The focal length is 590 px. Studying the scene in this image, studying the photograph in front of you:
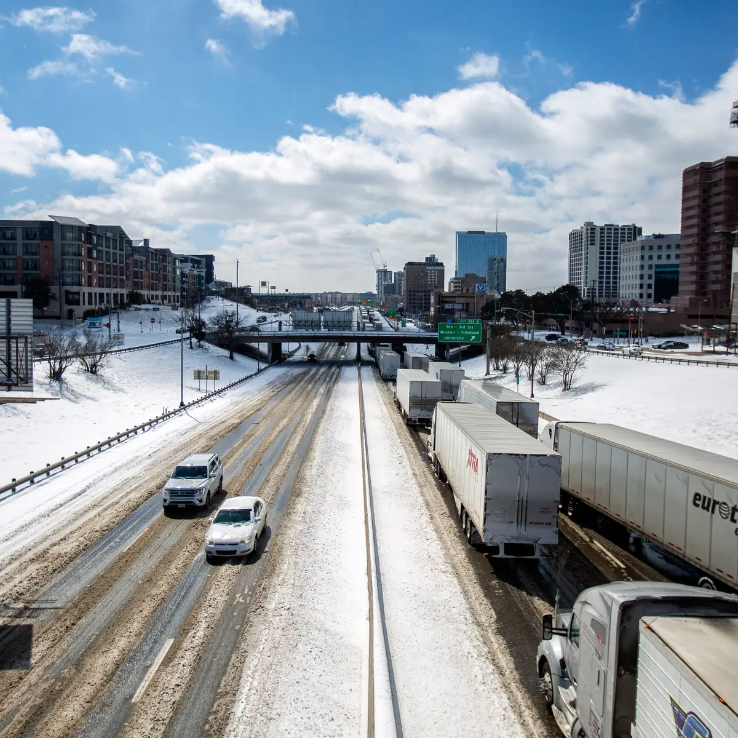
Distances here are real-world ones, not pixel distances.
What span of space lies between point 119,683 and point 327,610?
16.8 feet

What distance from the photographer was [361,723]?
35.3ft

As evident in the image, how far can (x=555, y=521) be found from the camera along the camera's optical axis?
673 inches

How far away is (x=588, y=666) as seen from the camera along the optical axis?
9070mm

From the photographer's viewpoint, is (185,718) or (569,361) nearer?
(185,718)

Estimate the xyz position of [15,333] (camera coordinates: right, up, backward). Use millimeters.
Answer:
(-12880, 1289, -21688)

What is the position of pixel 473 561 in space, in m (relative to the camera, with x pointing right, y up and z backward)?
(3.24, -5.98, -18.52)

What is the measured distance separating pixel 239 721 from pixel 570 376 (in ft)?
184

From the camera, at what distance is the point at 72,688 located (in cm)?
1179

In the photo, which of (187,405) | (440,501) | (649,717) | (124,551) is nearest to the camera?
(649,717)

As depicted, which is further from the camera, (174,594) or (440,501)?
(440,501)

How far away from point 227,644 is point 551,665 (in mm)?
7049

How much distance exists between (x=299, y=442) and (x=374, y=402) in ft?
64.0

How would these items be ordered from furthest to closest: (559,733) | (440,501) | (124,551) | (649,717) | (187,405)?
(187,405)
(440,501)
(124,551)
(559,733)
(649,717)

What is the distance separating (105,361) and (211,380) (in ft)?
40.4

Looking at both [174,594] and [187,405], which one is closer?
[174,594]

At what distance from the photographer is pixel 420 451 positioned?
3453 cm

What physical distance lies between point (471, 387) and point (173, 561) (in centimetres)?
2482

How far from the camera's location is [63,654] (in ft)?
42.9

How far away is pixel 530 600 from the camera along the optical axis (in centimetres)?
1576

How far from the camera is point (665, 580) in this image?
17172mm

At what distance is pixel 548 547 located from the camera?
19.8 meters

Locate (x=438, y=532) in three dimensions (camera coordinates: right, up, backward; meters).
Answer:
(2.45, -5.78, -21.05)
